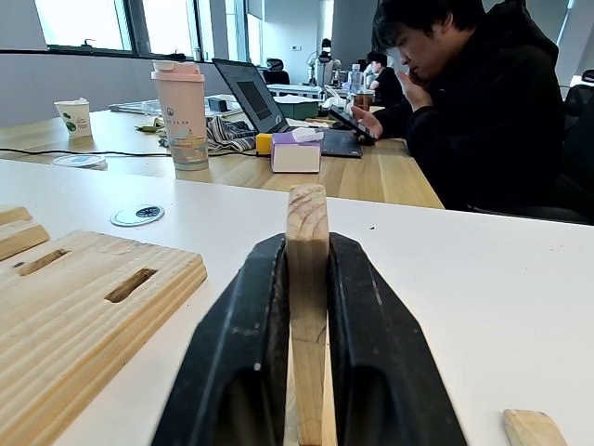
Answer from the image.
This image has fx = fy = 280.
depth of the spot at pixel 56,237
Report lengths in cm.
27.4 cm.
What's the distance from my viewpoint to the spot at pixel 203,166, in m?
0.547 m, roughly.
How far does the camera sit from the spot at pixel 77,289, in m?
It's about 0.188 m away.
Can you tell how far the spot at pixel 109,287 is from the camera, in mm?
190 mm.
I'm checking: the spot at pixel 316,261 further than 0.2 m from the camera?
No.
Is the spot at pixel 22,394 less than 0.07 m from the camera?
No.
